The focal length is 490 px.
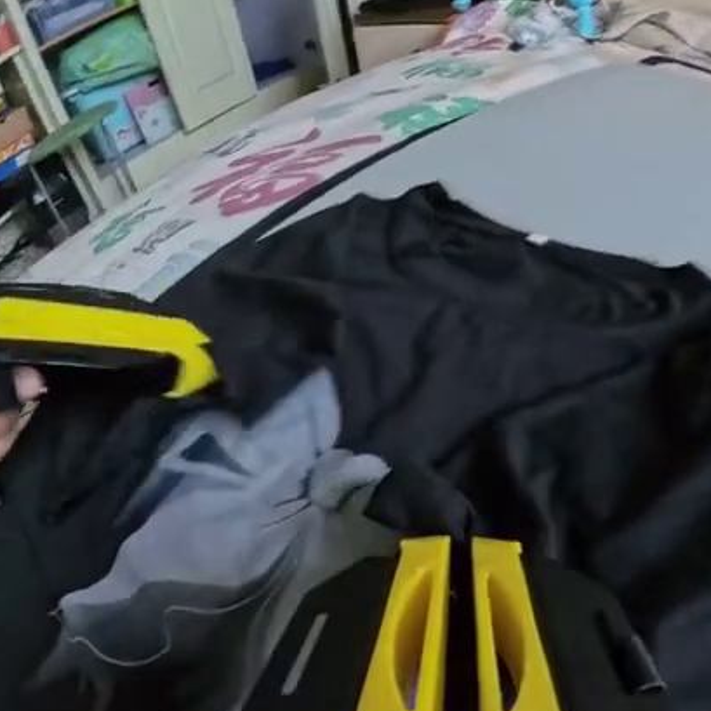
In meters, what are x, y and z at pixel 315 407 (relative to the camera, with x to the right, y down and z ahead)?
(-0.025, 0.032, 0.313)

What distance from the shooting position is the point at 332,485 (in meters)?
0.267

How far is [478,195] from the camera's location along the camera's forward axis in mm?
511

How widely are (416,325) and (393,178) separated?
0.968 ft

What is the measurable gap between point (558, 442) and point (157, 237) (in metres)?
0.587

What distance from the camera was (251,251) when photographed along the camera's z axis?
1.670ft

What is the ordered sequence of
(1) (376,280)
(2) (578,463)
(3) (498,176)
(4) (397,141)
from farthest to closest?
(4) (397,141)
(3) (498,176)
(1) (376,280)
(2) (578,463)

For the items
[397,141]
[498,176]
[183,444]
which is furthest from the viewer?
[397,141]

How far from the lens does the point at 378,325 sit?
0.360 meters

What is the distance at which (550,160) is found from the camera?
56.1 centimetres

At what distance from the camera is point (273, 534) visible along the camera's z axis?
0.844 feet

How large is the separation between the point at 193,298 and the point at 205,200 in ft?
0.962

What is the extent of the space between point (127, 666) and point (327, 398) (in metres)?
0.198

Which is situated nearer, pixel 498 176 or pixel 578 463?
pixel 578 463

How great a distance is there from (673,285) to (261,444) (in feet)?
1.023

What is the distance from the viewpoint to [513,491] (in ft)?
0.767

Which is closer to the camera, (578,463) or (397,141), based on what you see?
(578,463)

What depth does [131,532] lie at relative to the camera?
0.945 ft

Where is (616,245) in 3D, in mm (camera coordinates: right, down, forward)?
(219, -112, 406)

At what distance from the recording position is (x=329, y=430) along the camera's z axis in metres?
0.303

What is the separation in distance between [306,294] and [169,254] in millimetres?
279

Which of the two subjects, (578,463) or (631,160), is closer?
(578,463)

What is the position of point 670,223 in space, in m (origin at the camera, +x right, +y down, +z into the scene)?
(0.288, -0.153, 0.428)
